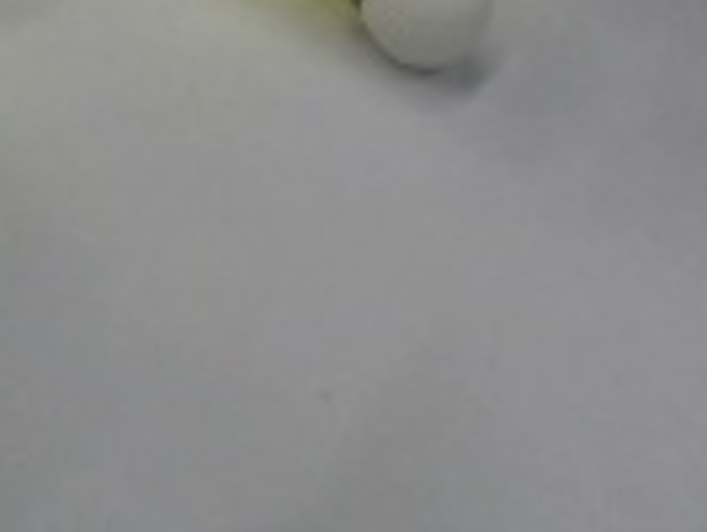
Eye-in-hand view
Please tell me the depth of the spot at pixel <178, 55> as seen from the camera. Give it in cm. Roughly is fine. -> Depth: 23 cm.
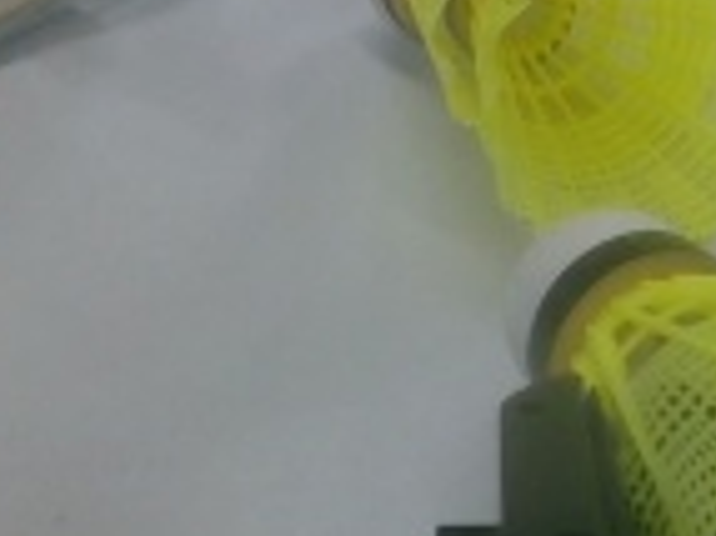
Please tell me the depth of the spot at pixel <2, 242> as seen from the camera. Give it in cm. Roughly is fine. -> Depth: 24 cm.
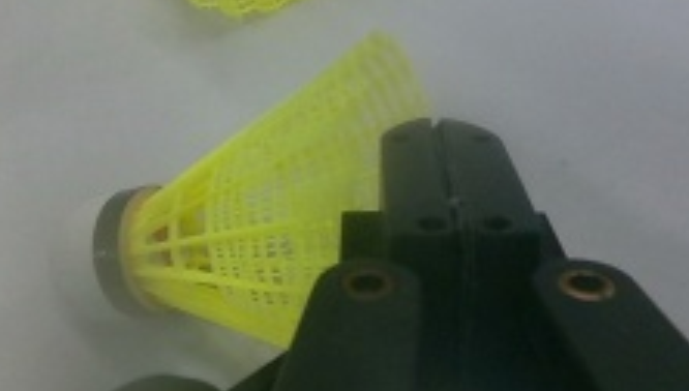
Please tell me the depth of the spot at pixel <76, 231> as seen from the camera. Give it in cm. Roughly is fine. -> Depth: 16 cm.
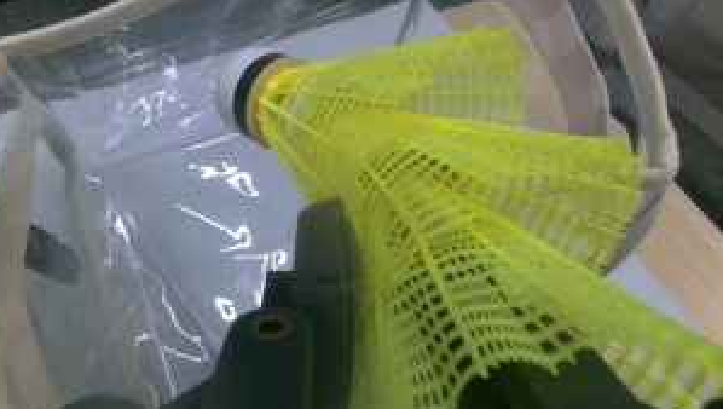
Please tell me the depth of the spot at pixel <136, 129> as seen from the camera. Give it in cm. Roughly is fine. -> Depth: 37 cm.
